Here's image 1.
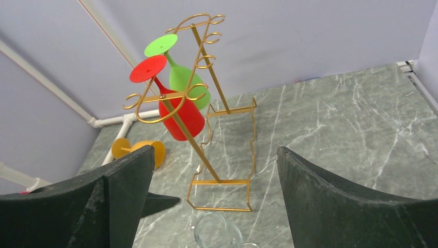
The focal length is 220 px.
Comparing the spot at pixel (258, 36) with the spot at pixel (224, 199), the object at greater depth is the spot at pixel (258, 36).
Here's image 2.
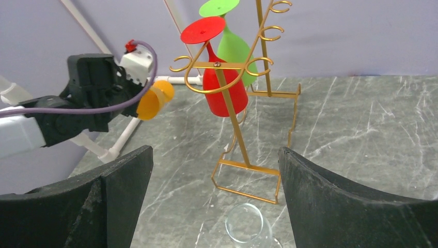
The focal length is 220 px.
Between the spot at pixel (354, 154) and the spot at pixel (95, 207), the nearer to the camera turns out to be the spot at pixel (95, 207).
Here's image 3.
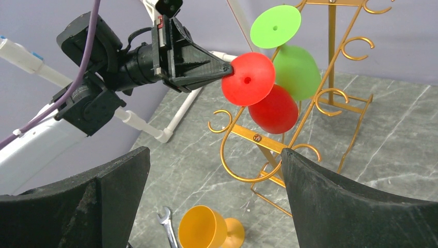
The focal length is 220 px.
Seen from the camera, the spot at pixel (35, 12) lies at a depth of 56.1 centimeters.
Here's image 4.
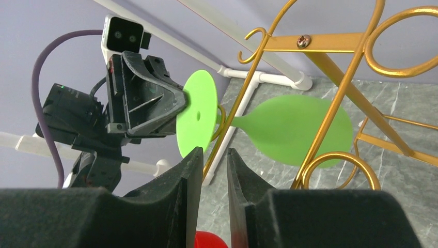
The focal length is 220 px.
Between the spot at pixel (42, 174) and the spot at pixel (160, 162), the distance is 34.9 centimeters.
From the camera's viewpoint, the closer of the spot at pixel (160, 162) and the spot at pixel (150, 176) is the spot at pixel (160, 162).
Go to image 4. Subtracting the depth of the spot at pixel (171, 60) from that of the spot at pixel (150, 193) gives -68.5 centimeters.
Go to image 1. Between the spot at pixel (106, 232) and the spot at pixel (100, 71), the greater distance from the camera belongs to the spot at pixel (100, 71).
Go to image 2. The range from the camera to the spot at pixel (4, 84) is 44.4 centimeters.
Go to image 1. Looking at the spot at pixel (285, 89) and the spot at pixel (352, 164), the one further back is the spot at pixel (285, 89).
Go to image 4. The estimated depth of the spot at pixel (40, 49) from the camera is 57.7 centimeters.
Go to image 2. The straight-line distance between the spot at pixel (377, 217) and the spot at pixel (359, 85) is 68.9 centimeters.
